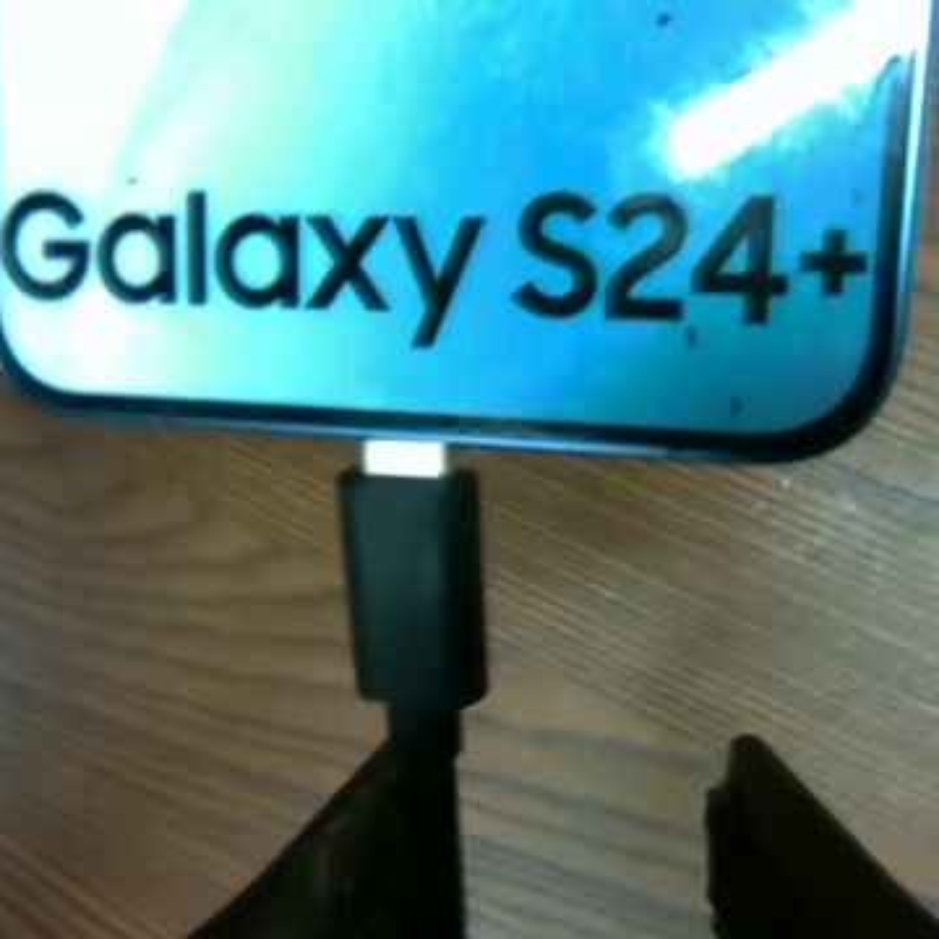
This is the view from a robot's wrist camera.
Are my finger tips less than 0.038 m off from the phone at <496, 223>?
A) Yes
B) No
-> B
